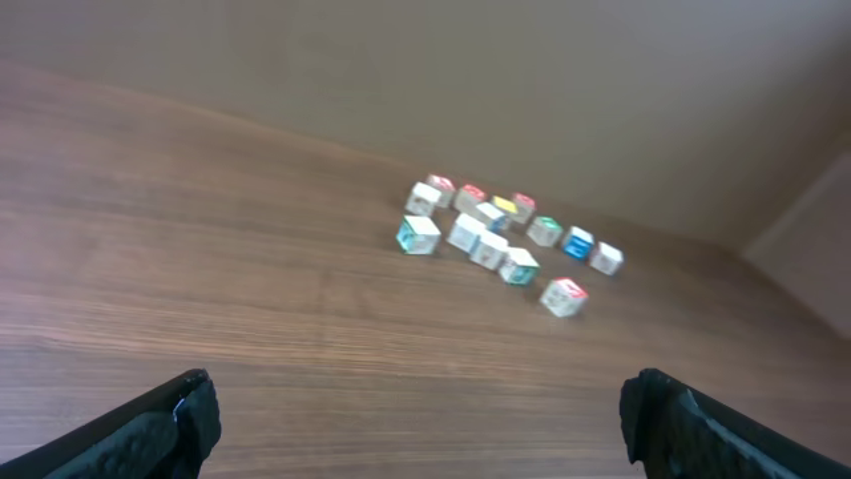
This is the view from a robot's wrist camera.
[request] Must the end effector translate rightward to align with the cube at column 563, row 298? True or false?
[reply] True.
[request] How far ahead along the tool axis is the cube at column 563, row 298 from the TCP? Measure in m.
[reply] 0.313 m.
